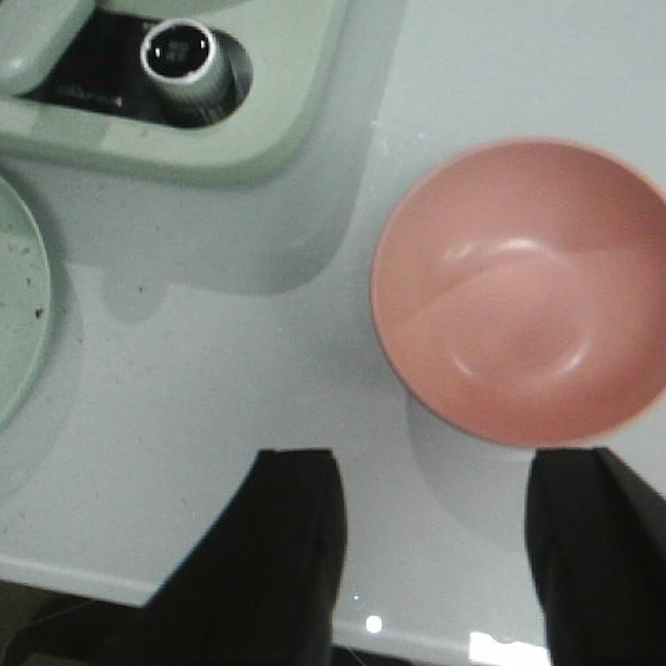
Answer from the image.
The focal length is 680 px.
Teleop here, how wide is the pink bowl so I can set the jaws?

Close to 133 millimeters.

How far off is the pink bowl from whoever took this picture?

That's 321 millimeters.

